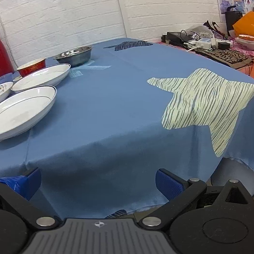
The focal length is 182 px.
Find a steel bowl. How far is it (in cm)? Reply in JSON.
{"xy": [74, 55], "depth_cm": 53.7}
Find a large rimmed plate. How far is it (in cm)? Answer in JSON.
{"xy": [15, 113], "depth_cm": 35.5}
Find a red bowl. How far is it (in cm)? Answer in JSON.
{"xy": [32, 66], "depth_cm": 54.3}
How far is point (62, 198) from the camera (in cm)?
24.4
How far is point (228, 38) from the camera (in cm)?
88.4
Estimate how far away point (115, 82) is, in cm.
37.7
